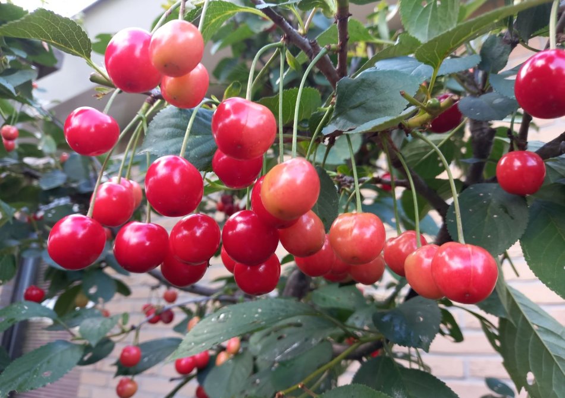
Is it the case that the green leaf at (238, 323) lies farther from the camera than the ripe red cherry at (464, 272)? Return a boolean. true
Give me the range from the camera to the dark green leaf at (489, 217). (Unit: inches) 7.6 inches or so.
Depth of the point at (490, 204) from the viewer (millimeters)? The camera is 196 millimeters from the point at (490, 204).
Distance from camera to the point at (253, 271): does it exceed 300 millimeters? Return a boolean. false
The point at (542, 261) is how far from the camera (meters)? 0.192 meters or so.
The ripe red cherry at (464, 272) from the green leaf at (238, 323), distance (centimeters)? Straight line: 9.5 centimeters.
